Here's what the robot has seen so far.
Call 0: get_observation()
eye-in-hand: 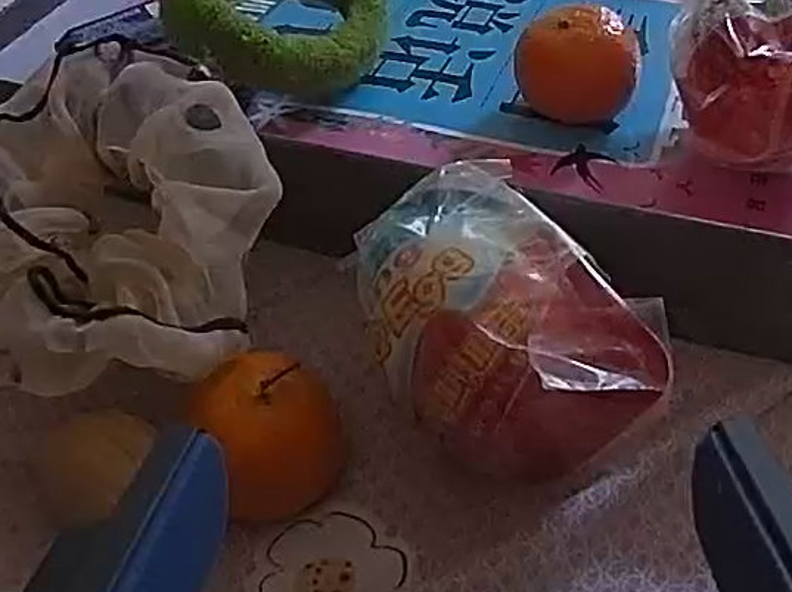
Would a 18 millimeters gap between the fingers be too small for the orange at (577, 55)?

yes

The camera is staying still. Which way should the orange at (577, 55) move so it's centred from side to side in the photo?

left

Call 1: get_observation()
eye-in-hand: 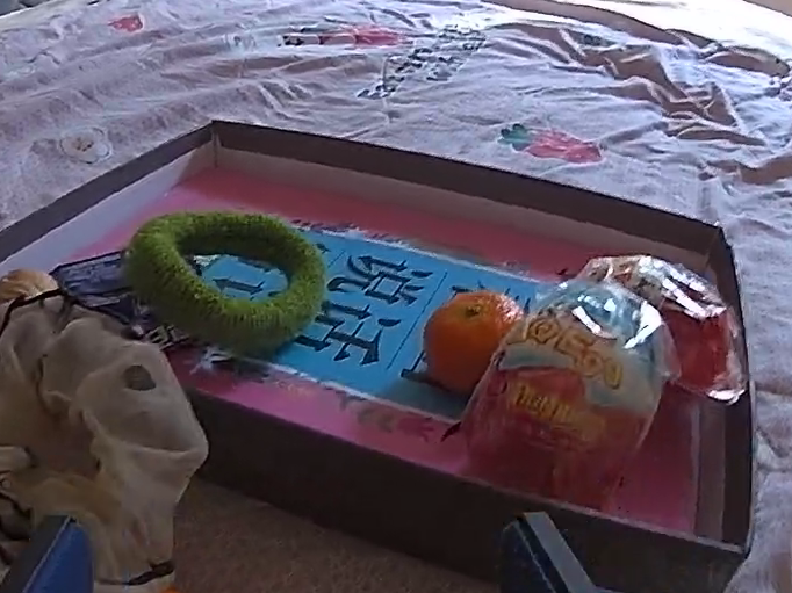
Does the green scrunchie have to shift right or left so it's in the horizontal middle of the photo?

right

